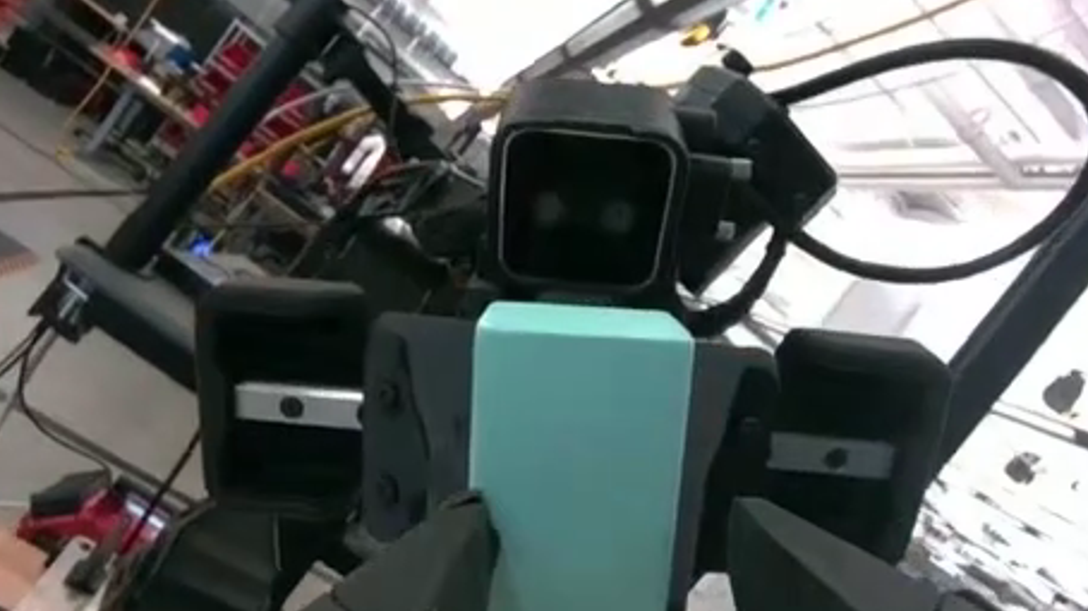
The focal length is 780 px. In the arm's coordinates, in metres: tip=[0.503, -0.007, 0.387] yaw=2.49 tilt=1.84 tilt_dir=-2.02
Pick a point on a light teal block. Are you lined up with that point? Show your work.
Light teal block: pixel (585, 370)
Where the gripper would land if lowered vertically: (563, 596)
Error right in the image ≈ -0.017 m (as if seen from straight overhead; perspective puts the point's pixel right of the landing spot)
Error up in the image ≈ -0.011 m (as if seen from straight overhead; perspective puts the point's pixel above the landing spot)
Image right, in the arm's axes = (cos(yaw), sin(yaw)) = (cos(2.49), sin(2.49)) = (-0.795, 0.606)
Image up, in the arm's axes = (-sin(yaw), cos(yaw)) = (-0.606, -0.795)
Move = error right × image right + error up × image up = -0.017 × (-0.795, 0.606) + (-0.011) × (-0.606, -0.795) = (0.020, -0.002) m
Target = tip + move = (0.503, -0.007) + (0.020, -0.002) = (0.523, -0.009) m
Distance to move = √(0.020² + (-0.002)²) = 0.02010 m
Lined up (within 0.02 m)? 0.02010 ≥ 0.02, so no
